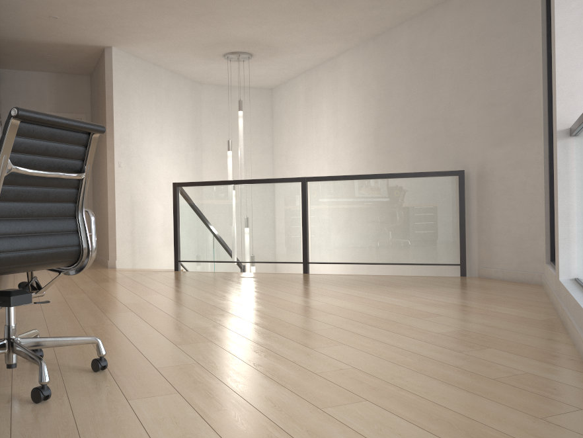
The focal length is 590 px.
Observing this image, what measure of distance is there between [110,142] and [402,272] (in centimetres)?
381

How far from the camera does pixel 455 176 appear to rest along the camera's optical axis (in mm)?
5596

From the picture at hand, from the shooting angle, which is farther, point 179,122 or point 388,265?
point 179,122

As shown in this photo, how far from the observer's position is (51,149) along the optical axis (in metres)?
2.13

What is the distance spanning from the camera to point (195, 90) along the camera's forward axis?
905 cm

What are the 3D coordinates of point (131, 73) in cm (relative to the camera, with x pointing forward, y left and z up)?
(743, 205, 186)

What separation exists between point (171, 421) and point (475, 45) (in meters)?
4.80

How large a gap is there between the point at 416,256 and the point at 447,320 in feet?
7.86

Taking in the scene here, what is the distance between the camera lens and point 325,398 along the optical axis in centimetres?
198

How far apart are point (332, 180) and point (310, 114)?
2738 millimetres

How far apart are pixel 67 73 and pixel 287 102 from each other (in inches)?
129

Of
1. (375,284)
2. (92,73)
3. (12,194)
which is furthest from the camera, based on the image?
(92,73)

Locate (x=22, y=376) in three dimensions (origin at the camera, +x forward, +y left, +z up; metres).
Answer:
(2.30, 1.07, -0.62)

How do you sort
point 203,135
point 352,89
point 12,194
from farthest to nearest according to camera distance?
point 203,135
point 352,89
point 12,194

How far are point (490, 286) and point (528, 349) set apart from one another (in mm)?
2277

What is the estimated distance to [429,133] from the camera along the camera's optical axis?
6118 mm

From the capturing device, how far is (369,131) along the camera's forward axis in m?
7.13

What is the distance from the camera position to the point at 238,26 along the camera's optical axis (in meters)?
6.43

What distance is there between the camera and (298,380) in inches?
86.3

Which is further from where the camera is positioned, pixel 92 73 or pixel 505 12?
pixel 92 73

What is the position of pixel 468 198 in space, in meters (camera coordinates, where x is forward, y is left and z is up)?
(5.62, -1.68, 0.19)

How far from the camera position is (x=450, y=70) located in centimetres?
581

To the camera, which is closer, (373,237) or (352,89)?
(373,237)
